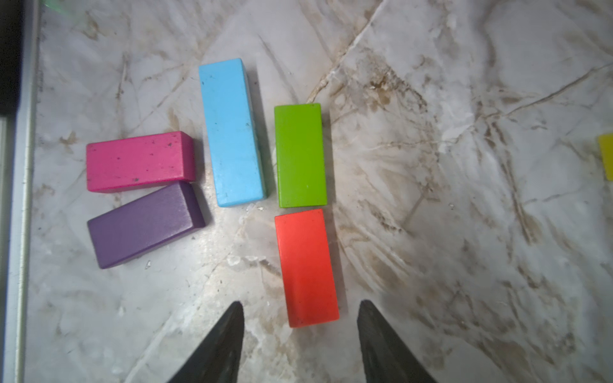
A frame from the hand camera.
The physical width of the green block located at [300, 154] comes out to 2.9 cm.
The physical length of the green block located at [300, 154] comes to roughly 5.9 cm.
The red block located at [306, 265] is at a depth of 12.6 cm.
